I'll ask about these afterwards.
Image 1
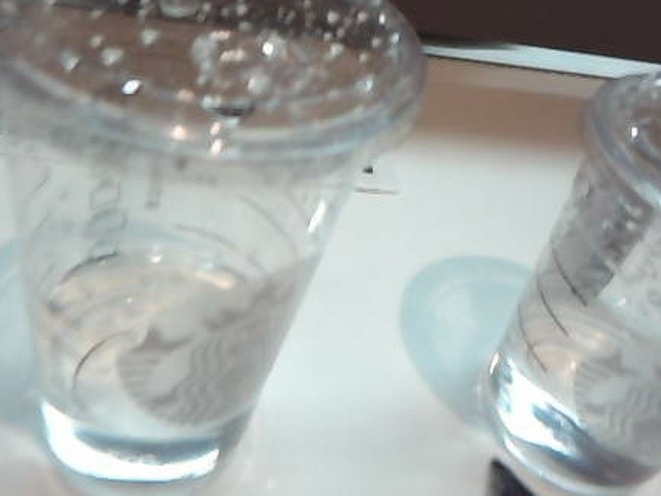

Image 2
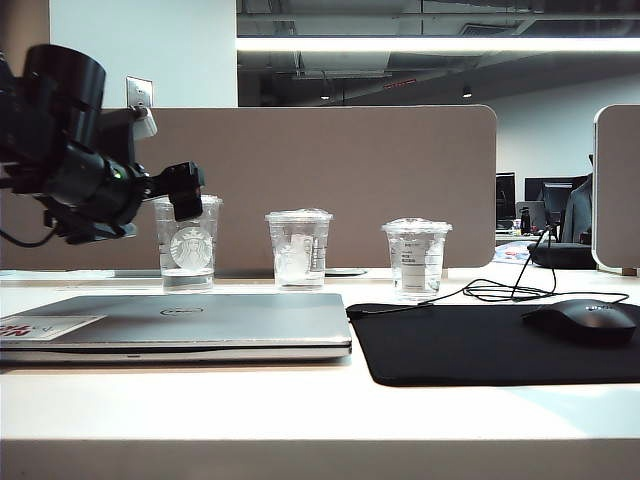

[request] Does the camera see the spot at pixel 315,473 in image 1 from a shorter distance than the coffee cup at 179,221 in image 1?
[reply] No
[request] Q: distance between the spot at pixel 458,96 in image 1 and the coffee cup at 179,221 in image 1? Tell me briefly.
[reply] The distance is about 36.8 cm.
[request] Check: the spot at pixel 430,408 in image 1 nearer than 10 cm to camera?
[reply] No
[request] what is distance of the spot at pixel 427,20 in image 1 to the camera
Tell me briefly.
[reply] Estimated at 47.7 cm.
